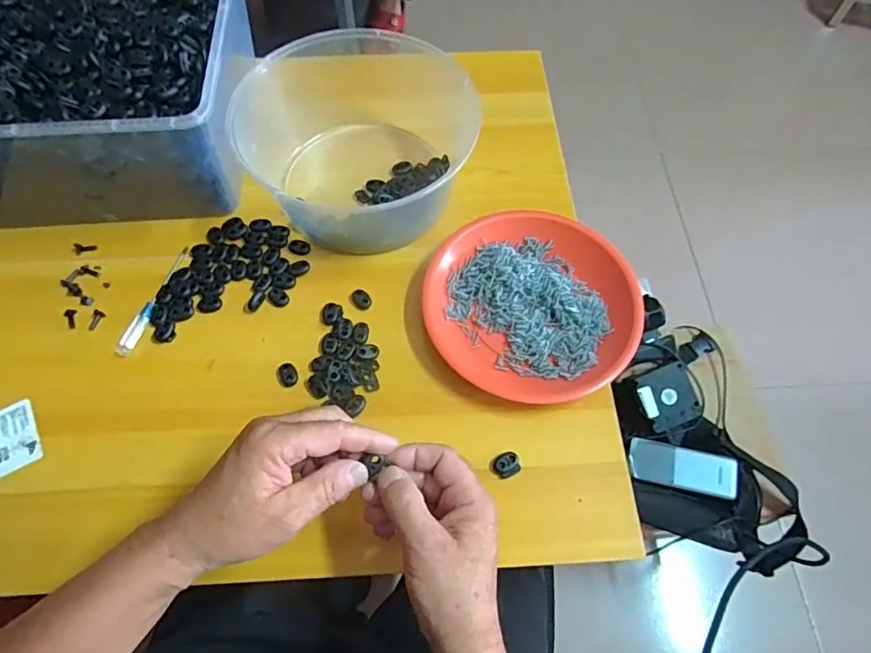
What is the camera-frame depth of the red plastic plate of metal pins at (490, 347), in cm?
48.9
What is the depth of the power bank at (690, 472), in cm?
65.8
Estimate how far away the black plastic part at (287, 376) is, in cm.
47.0
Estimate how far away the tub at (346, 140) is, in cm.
54.0
